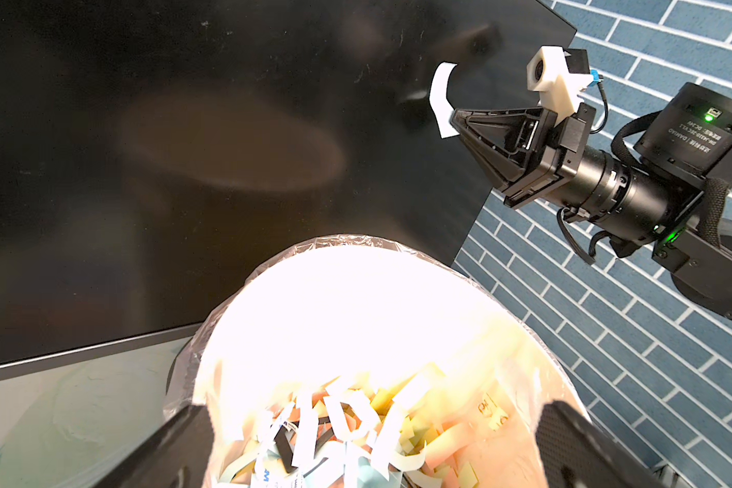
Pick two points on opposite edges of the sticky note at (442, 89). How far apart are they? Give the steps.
True size ≈ 6.7 cm
Endpoints: (442, 63), (444, 138)
Size in the image = √((444 - 442)² + (138 - 63)²) = 75 px
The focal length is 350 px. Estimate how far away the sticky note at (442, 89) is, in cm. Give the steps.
Depth = focal length · true size / size in the image = 350 · 6.7 / 75 = 31.3 cm
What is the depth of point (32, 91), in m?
0.18
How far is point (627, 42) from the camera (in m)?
0.58
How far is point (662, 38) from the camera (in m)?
0.55
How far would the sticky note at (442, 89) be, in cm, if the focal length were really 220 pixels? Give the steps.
Depth = focal length · true size / size in the image = 220 · 6.7 / 75 = 19.7 cm
